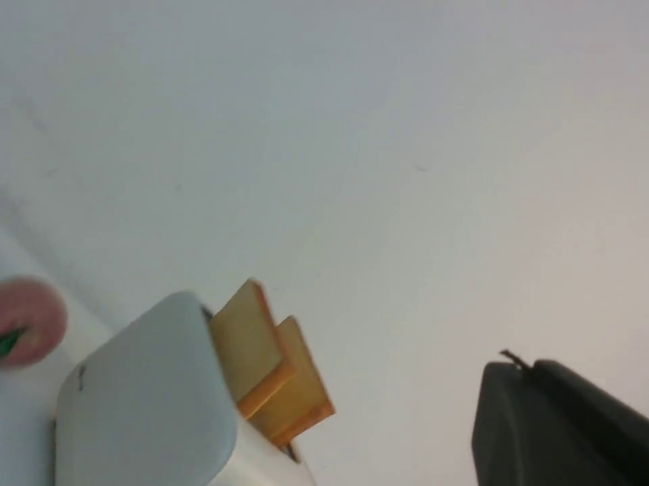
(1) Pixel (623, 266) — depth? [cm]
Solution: About 98 centimetres from the camera.
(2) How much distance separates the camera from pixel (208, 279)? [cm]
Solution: Somewhere near 83 centimetres.
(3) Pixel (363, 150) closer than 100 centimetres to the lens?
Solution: Yes
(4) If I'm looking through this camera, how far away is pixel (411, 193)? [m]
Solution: Depth: 0.86 metres.
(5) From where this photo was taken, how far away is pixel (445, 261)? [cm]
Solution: It's 92 centimetres away.
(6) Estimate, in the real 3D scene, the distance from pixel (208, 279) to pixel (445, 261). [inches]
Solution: roughly 14 inches
